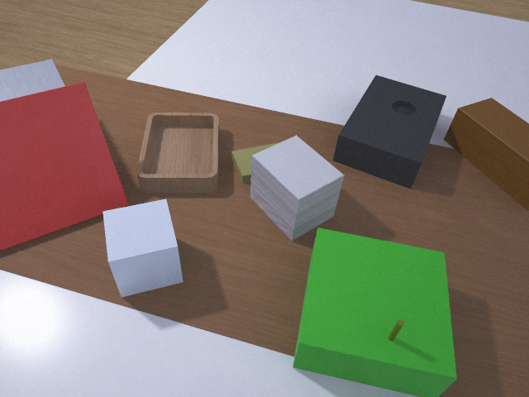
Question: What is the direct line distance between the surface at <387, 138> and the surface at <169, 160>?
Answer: ~22.7 cm

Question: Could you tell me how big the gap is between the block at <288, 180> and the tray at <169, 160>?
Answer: ~3.5 cm

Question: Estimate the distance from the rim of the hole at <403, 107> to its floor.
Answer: ~0.7 cm

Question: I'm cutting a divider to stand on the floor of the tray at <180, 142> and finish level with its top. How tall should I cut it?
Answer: ~1.6 cm

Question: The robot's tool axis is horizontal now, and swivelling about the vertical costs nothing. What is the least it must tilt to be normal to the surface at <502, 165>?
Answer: ~0°

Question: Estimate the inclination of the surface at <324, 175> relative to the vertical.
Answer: ~90°

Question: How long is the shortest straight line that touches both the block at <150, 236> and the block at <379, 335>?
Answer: ~10.0 cm

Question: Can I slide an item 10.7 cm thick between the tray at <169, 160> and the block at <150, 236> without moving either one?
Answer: nope

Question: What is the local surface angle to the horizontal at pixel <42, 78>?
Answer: ~0°

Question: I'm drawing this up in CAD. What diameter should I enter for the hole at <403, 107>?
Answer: ~2.7 cm

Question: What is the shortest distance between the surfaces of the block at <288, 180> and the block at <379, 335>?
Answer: ~2.2 cm

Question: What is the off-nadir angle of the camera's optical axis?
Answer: ~43°

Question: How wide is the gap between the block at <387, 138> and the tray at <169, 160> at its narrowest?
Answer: ~12.4 cm

